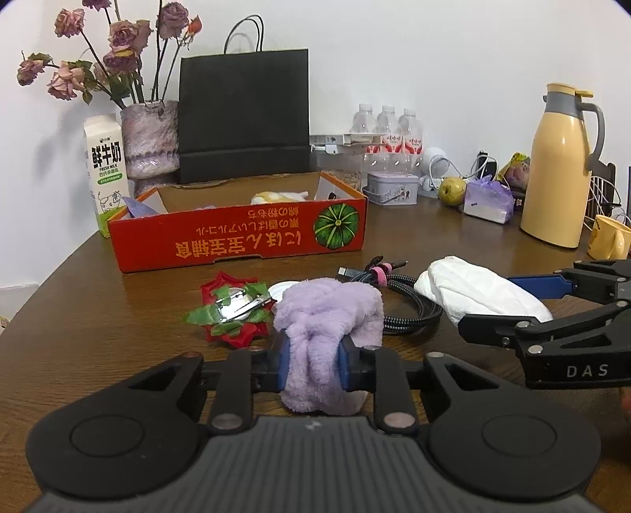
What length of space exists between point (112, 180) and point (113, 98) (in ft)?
0.531

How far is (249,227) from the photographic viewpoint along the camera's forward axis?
33.2cm

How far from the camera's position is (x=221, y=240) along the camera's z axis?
332 millimetres

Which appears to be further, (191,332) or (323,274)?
(323,274)

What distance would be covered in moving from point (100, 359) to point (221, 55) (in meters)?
0.532

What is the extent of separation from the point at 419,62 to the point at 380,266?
653 mm

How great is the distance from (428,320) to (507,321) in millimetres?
91

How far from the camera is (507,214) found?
0.505 meters

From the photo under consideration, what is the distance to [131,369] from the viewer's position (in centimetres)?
18.2

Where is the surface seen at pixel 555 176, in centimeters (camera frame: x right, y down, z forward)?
(42.9, -15.5, 37.5)

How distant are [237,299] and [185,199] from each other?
0.379m

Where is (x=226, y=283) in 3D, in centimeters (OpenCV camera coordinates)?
(-6.7, 1.5, 21.8)

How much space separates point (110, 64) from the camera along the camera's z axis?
30.9 cm

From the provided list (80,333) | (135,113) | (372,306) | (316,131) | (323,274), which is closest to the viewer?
(372,306)

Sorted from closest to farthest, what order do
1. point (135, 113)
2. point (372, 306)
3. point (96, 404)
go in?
point (96, 404)
point (372, 306)
point (135, 113)

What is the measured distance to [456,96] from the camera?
2.177ft

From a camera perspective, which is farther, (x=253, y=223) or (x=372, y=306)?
(x=253, y=223)

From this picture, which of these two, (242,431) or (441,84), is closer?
(242,431)

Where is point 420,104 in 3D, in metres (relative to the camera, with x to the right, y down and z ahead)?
(0.281, -0.418, 0.659)

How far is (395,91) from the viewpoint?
24.85 inches

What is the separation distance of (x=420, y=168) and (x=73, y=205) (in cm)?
89.0

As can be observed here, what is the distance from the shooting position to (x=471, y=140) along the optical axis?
732 millimetres

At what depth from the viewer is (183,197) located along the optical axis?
0.503m
